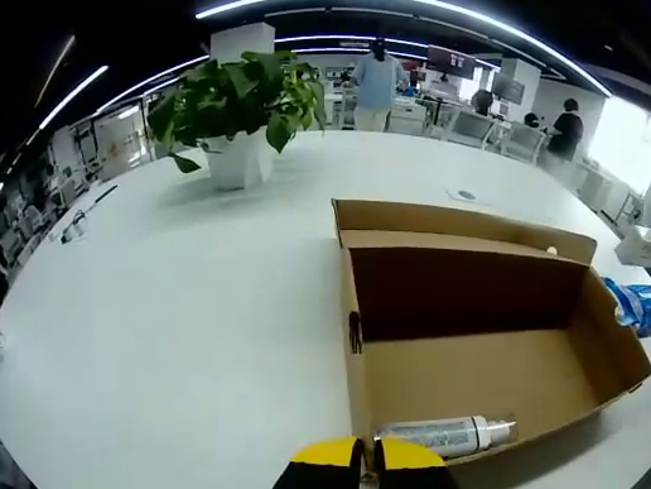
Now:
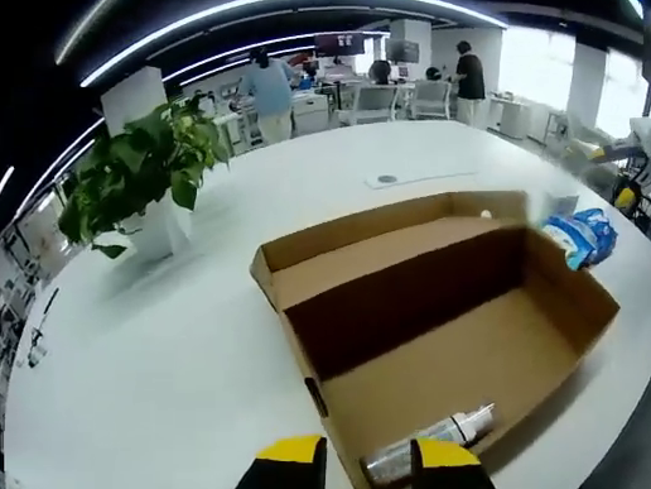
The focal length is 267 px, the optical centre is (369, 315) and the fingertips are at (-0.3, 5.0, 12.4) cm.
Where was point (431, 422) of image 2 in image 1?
[452, 415]
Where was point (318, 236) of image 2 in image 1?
[392, 213]
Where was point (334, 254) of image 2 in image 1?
[404, 233]
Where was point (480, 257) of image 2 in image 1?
[540, 280]
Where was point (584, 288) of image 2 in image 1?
[625, 343]
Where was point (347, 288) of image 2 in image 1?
[413, 255]
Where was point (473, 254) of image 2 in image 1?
[535, 274]
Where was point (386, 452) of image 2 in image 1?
[395, 429]
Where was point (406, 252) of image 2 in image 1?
[475, 247]
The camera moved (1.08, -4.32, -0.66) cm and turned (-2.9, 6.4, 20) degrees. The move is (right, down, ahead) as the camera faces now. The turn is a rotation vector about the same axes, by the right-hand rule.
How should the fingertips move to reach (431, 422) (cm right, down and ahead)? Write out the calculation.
Match in image 1: (452, 415)
Lens distortion: small
Without the rotation = (452, 415) rotated by (2.9, -6.4, -20) degrees = (445, 370)
Disparity in y = 370 - 422 = -52 px
Pixels from centre = 370 - 315 = 55 px
Depth = (focal length * move down - pixels from centre * move ahead) / disparity = (267 * (-4.32) - 55 * (-0.66)) / (-52) = (-1153.44 - (-36.3)) / (-52) = -1117.14 / (-52) = 21.5 cm
Right of the camera: about 5.5 cm
Down from the camera: about 9.4 cm
From the fingertips = (right, down, depth) - fingertips = (5.5, 9.4, 21.5) - (-0.3, 5.0, 12.4) = (5.8, 4.4, 9.1) cm
Between the fingers? no
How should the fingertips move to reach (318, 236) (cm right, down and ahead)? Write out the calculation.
Match in image 1: (392, 213)
Lens distortion: small
Without the rotation = (392, 213) rotated by (2.9, -6.4, -20) degrees = (323, 200)
Disparity in y = 200 - 236 = -36 px
Pixels from centre = 200 - 315 = -115 px
Depth = (focal length * move down - pixels from centre * move ahead) / disparity = (267 * (-4.32) - (-115) * (-0.66)) / (-36) = (-1153.44 - 75.9) / (-36) = -1229.34 / (-36) = 34.1 cm
Right of the camera: about -6.8 cm
Down from the camera: about -10.5 cm
From the fingertips = (right, down, depth) - fingertips = (-6.8, -10.5, 34.1) - (-0.3, 5.0, 12.4) = (-6.5, -15.5, 21.7) cm
Between the fingers? no
